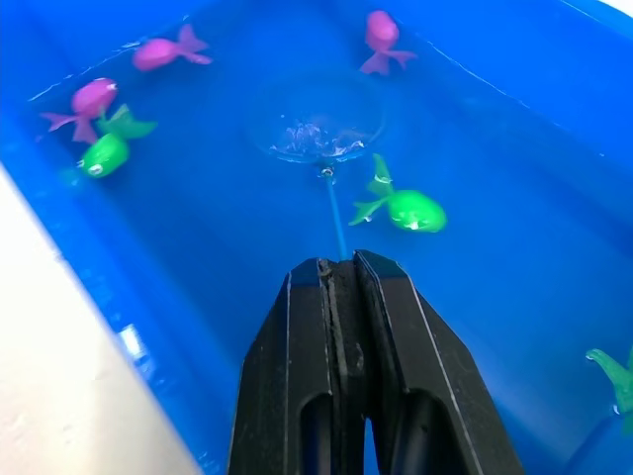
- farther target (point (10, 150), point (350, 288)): Point (10, 150)
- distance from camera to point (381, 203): 6 in
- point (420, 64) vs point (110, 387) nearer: Point (110, 387)
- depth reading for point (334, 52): 8 in
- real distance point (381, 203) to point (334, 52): 4 in
